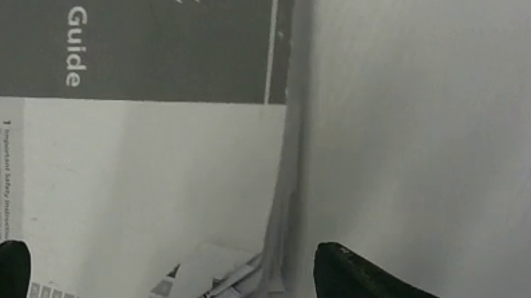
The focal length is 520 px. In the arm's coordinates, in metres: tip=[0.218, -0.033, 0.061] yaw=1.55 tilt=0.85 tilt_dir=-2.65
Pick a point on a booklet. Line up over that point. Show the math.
Booklet: at (80, 71)
Spot straight below the gripper: (256, 214)
Error right in the picture ≈ -0.081 m
Error up in the picture ≈ 0.057 m
Picture right, in the arm's axes = (cos(yaw), sin(yaw)) = (cos(1.55), sin(1.55)) = (0.021, 1.000)
Picture up, in the arm's axes = (-sin(yaw), cos(yaw)) = (-1.000, 0.021)
Move = error right × picture right + error up × picture up = -0.081 × (0.021, 1.000) + 0.057 × (-1.000, 0.021) = (-0.059, -0.080) m
Goal = tip + move = (0.218, -0.033) + (-0.059, -0.080) = (0.159, -0.113) m
Length of the move = √((-0.059)² + (-0.080)²) = 0.099 m
Lined up before moving (within 0.02 m)? 0.099 ≥ 0.02, so no
